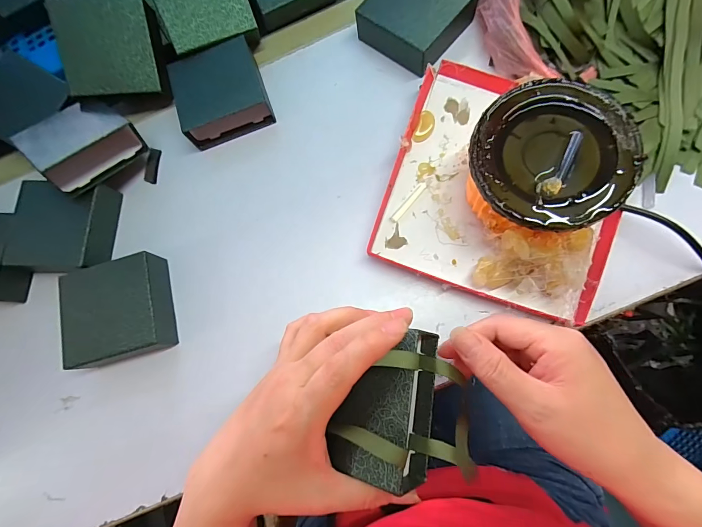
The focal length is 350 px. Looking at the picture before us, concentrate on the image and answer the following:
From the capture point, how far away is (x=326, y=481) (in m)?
0.204

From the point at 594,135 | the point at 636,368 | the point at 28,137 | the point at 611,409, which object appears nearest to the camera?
the point at 611,409

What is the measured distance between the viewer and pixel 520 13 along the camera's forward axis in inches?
13.22

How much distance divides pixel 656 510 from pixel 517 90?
27.7 cm

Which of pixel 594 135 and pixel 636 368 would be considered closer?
pixel 594 135

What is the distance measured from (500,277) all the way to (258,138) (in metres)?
0.287

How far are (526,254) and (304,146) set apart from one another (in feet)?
0.811

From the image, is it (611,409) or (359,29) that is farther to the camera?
(359,29)

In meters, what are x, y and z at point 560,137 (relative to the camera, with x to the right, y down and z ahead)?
(0.160, -0.096, 0.266)

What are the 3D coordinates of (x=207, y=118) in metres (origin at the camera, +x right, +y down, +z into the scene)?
(-0.153, -0.154, 0.369)

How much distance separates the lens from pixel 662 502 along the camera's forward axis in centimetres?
18.1

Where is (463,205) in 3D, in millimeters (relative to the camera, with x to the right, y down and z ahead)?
(108, -55, 332)

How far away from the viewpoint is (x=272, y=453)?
0.201 metres

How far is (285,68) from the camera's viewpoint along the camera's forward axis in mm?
402

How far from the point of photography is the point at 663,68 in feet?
1.076

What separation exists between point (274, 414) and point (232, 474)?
0.047 m

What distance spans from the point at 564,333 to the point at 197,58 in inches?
17.01

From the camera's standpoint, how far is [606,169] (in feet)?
0.831

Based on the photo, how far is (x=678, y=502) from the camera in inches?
7.05

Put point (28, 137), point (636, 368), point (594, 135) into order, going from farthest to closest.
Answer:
point (636, 368)
point (28, 137)
point (594, 135)

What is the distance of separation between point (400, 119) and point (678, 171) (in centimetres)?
26.3

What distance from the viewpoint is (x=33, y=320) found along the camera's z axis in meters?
0.378

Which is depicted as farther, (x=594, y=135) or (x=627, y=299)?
(x=627, y=299)
